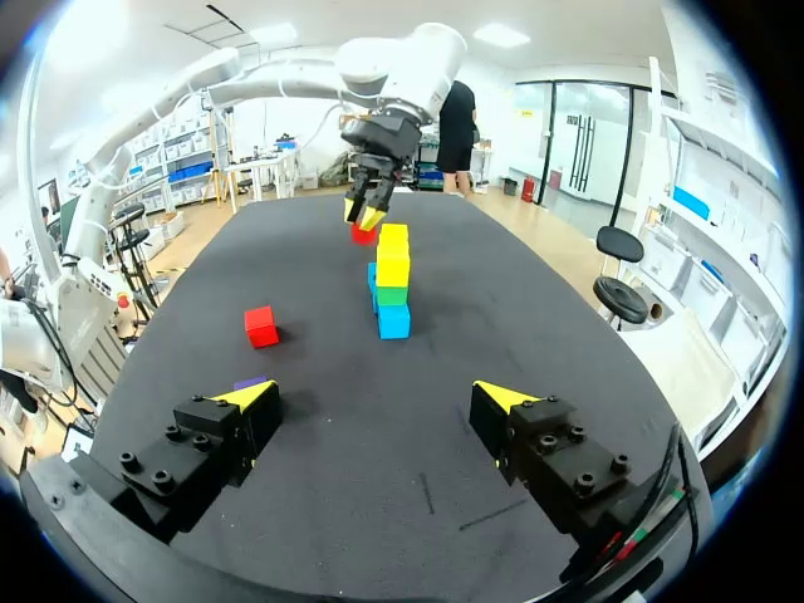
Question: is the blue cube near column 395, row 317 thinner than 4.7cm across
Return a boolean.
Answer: true

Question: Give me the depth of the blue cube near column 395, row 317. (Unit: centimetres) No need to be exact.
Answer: 27

